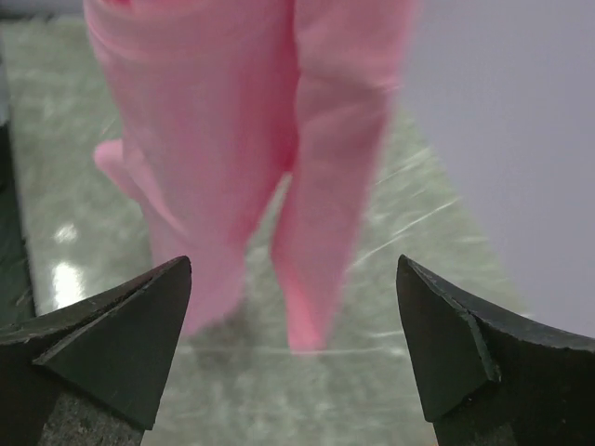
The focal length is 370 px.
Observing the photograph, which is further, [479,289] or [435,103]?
[435,103]

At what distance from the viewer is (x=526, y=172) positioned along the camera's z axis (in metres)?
0.590

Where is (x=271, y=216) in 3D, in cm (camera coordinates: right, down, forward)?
(-5.3, -0.8, 58.7)

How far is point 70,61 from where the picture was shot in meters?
0.618

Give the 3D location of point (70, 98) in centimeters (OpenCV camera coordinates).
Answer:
(-38.0, -19.8, 58.6)

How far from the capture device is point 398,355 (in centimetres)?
53.9

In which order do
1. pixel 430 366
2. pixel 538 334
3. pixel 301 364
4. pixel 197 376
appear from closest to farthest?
pixel 538 334, pixel 430 366, pixel 197 376, pixel 301 364

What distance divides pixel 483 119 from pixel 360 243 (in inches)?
12.27

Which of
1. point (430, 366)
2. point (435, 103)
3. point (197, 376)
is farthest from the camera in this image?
point (435, 103)

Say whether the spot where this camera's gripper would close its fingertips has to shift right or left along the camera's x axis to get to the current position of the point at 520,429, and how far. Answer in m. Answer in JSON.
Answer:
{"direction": "right", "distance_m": 0.045}

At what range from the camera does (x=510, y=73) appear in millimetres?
575

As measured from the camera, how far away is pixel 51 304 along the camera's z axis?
1.478ft

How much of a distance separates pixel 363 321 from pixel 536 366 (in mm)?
510

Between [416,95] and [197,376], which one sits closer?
[197,376]

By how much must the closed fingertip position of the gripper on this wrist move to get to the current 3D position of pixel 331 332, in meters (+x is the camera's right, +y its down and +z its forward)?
(0.044, 0.142, 0.379)

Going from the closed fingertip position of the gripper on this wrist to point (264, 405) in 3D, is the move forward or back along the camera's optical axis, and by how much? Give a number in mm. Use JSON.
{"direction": "forward", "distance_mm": 314}

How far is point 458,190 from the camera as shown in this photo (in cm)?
72.0

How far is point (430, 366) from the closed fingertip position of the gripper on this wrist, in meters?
0.065

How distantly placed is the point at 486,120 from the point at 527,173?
116mm

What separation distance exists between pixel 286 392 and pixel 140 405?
40.9 centimetres

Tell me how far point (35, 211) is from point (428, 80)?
2.330 ft

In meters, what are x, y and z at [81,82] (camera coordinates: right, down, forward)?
(-0.374, -0.232, 0.605)

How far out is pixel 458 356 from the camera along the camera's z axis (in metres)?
0.088

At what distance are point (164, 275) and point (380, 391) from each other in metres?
0.471

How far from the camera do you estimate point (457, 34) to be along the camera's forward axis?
2.114 ft

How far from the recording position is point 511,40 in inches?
22.14
